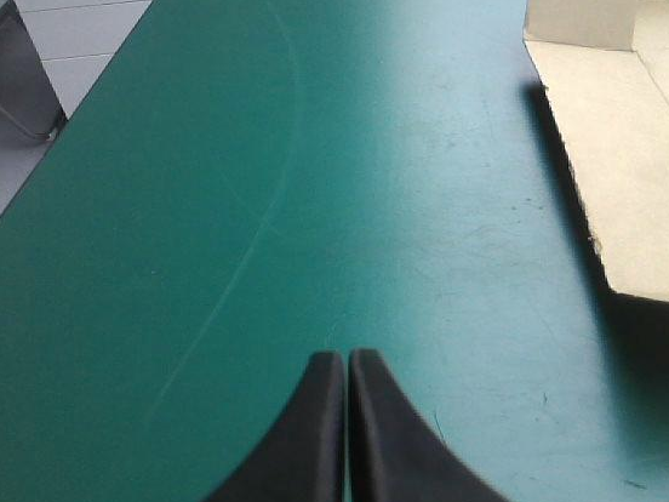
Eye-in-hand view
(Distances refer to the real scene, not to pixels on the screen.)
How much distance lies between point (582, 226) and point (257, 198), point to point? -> 21.6 centimeters.
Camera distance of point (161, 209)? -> 42.0 centimeters.
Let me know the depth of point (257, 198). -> 42.1 centimeters.
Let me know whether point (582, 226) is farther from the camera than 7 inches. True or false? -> True.
